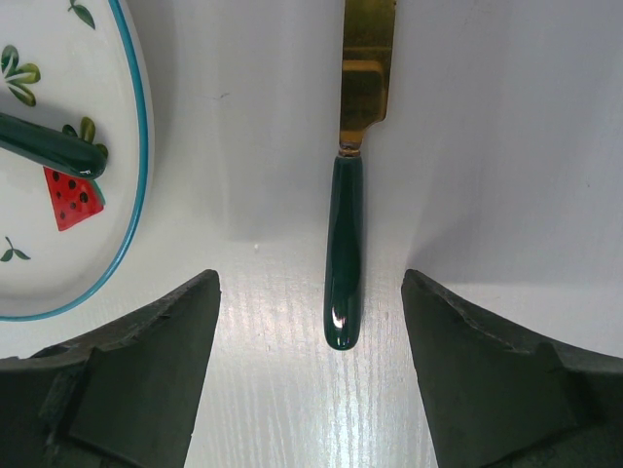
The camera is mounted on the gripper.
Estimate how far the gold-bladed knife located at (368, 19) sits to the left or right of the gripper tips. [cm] 1.9 to the right
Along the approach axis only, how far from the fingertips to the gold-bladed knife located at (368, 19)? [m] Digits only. 0.046
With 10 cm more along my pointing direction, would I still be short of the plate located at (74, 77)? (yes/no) No
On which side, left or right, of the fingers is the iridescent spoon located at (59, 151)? left
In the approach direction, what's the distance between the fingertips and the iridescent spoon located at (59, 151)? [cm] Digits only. 3.5
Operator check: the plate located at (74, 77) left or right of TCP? left
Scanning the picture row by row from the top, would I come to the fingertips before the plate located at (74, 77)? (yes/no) No
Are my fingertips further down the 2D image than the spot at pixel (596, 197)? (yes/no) Yes
